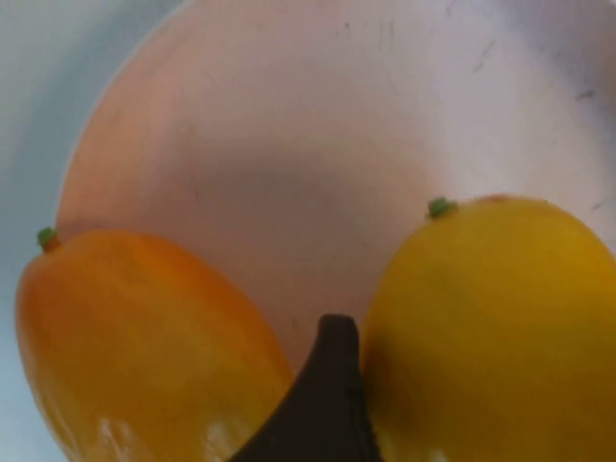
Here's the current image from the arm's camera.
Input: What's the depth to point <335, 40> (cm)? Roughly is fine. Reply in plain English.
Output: The z-distance from the camera to point <335, 40> is 17cm.
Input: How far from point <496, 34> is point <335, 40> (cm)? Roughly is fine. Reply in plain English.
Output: The estimated distance from point <496, 34> to point <335, 40> is 4cm.
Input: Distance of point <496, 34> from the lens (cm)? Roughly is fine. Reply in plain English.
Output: Point <496, 34> lies at roughly 16cm from the camera.
